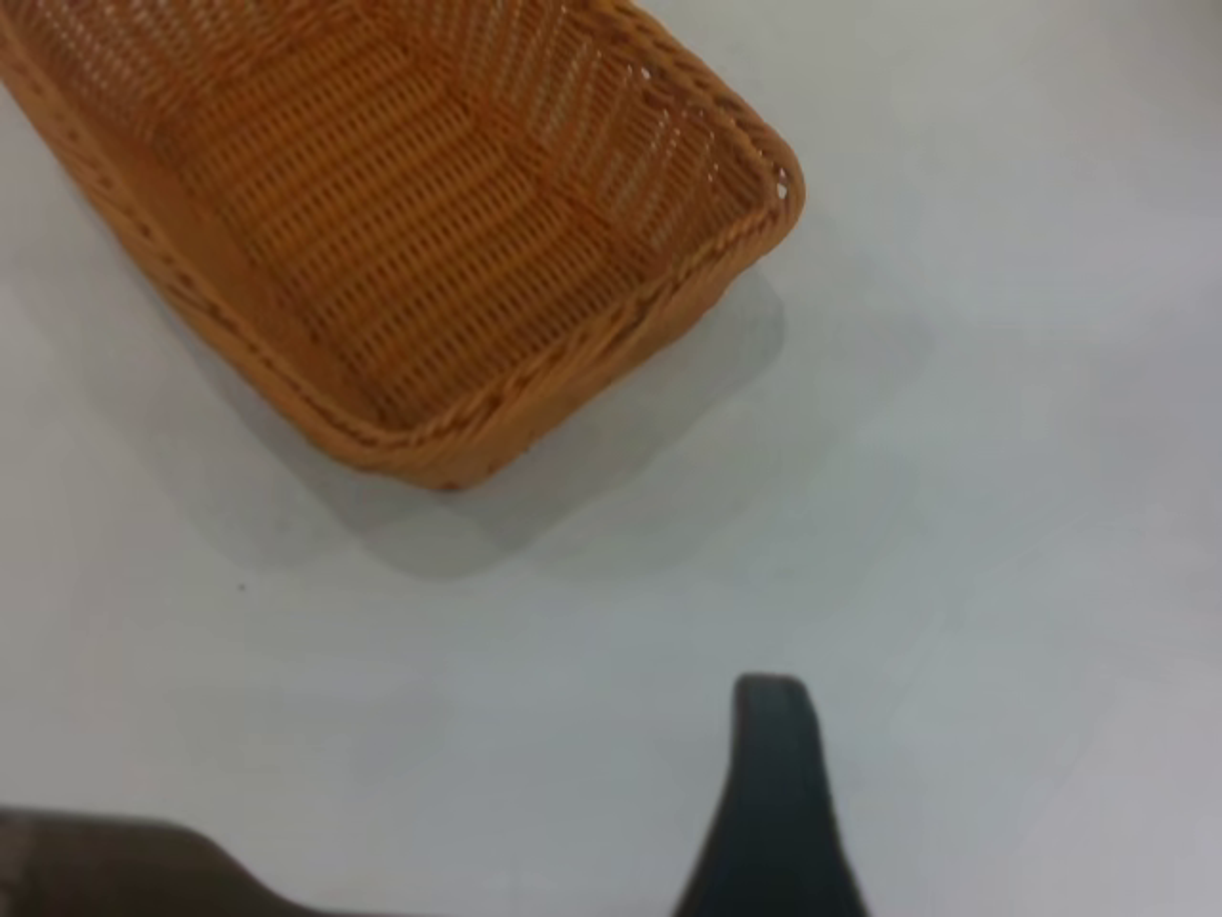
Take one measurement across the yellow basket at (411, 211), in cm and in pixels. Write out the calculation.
Physical span ≈ 22.3 cm
Edges: (123, 244), (778, 244)
Span in the image = 778 - 123 = 655 px
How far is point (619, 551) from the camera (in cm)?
44.6
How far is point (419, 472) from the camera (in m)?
0.365
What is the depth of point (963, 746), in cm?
41.7
